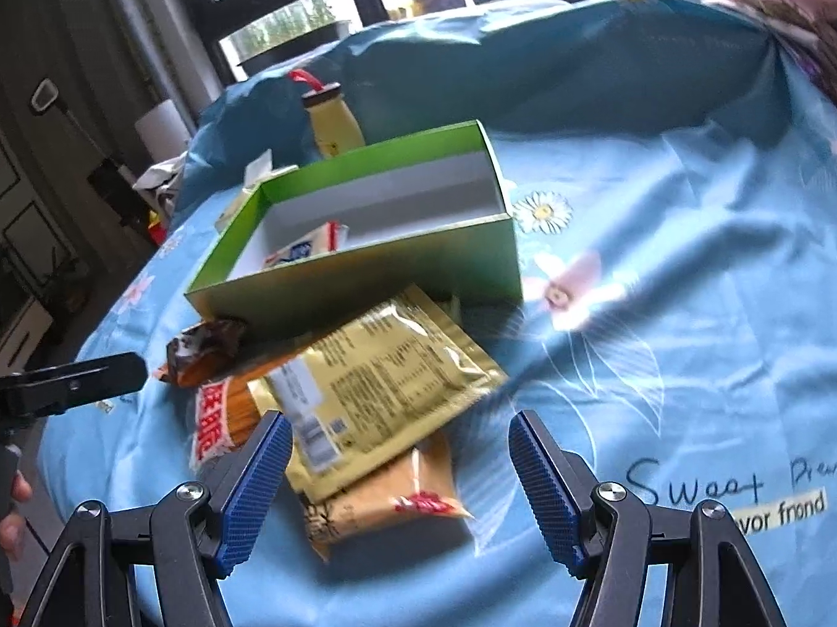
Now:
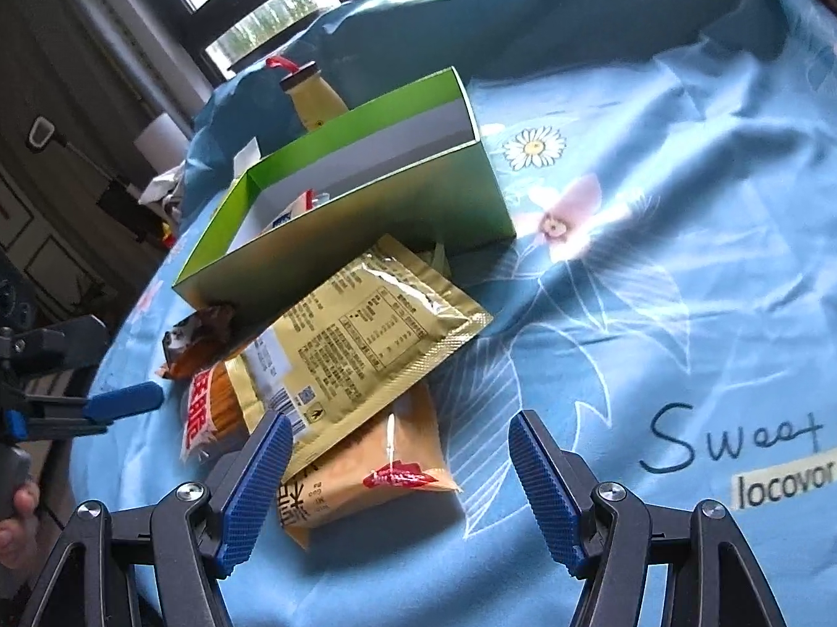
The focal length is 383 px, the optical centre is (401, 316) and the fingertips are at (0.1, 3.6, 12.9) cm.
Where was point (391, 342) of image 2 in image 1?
[420, 387]
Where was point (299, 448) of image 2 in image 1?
[331, 474]
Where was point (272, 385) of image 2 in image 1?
[302, 413]
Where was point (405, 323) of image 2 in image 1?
[433, 372]
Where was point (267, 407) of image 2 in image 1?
[297, 432]
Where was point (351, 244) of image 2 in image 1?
[369, 281]
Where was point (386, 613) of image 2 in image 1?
[406, 618]
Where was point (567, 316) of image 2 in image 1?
[564, 378]
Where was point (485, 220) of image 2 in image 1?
[499, 282]
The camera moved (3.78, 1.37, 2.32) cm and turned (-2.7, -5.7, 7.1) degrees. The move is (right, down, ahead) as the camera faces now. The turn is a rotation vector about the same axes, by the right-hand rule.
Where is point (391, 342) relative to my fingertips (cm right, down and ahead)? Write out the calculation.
In image 1: (420, 387)
Lens distortion: small
Corrected for the turn = (420, 387) rotated by (2.7, 5.7, -7.1) degrees = (466, 364)
Shift in x = 466 - 391 = 75 px
Pixels from centre = 466 - 401 = 65 px
Depth = (focal length * move right - pixels from centre * move ahead) / shift = (383 * 3.78 - 65 * 2.32) / 75 = (1447.74 - 150.8) / 75 = 1296.94 / 75 = 17.3 cm
Right of the camera = (x - centre x) * depth / focal length = (391 - 401) * 17.3 / 383 = -0.5 cm
Down from the camera = (y - centre y) * depth / focal length = (342 - 316) * 17.3 / 383 = 1.2 cm
Offset = (right, down, depth) - fingertips = (-0.5, 1.2, 17.3) - (0.1, 3.6, 12.9) = (-0.6, -2.4, 4.4) cm
Between the fingers? no
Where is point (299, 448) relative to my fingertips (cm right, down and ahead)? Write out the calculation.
In image 1: (331, 474)
Lens distortion: small
Corrected for the turn = (331, 474) rotated by (2.7, 5.7, -7.1) degrees = (389, 457)
Shift in x = 389 - 299 = 90 px
Pixels from centre = 389 - 401 = -12 px
Depth = (focal length * move right - pixels from centre * move ahead) / shift = (383 * 3.78 - (-12) * 2.32) / 90 = (1447.74 - (-27.84)) / 90 = 1475.58 / 90 = 16.4 cm
Right of the camera: about -4.7 cm
Down from the camera: about 6.1 cm
Offset = (right, down, depth) - fingertips = (-4.7, 6.1, 16.4) - (0.1, 3.6, 12.9) = (-4.8, 2.5, 3.5) cm
Between the fingers? no
